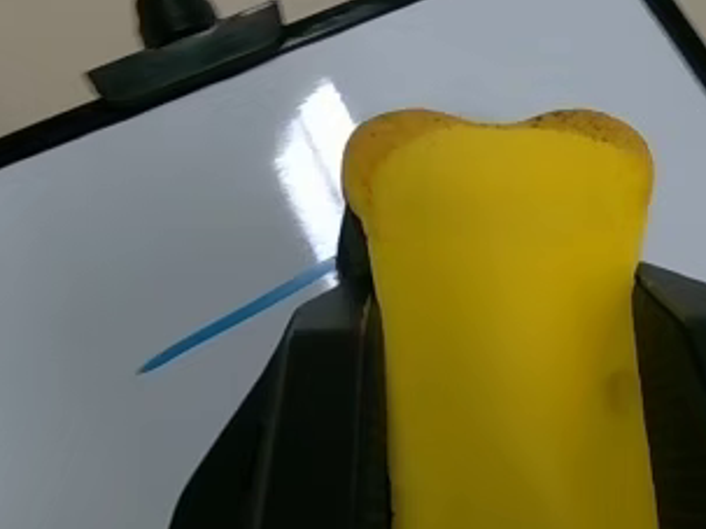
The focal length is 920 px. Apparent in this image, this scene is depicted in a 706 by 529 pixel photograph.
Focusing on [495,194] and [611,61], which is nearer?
[495,194]

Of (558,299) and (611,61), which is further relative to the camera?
(611,61)

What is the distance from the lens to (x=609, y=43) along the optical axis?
157 millimetres

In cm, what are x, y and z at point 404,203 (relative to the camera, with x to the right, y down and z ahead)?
(0.5, -0.6, 9.4)

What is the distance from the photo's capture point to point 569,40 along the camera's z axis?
0.16 m

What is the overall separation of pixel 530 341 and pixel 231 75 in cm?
8.4

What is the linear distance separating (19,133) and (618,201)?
0.326ft

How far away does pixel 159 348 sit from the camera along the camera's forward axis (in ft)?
0.47

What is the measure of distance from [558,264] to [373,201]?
0.02 metres

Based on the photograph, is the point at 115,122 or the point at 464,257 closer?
the point at 464,257

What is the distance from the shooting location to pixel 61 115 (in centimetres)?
15.2

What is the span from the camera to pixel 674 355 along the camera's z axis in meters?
0.08

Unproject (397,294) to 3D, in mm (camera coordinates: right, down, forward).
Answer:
(4, 3, 91)

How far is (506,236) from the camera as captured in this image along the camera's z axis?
92mm

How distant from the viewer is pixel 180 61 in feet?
0.50

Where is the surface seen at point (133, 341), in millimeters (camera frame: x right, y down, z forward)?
(-34, 12, 145)

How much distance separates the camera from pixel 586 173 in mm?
97

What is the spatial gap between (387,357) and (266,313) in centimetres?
5.8

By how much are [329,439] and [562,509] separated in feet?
0.08

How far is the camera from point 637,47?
157 mm
